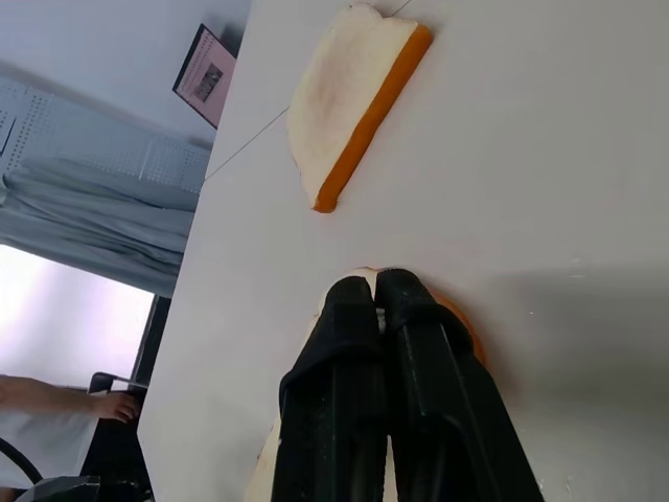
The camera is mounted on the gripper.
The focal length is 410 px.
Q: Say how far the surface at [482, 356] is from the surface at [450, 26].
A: It comes to 0.148 meters.
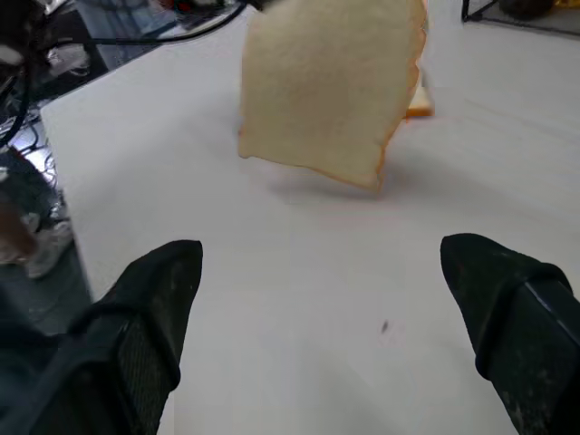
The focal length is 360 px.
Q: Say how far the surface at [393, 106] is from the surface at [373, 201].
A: It comes to 0.077 meters.
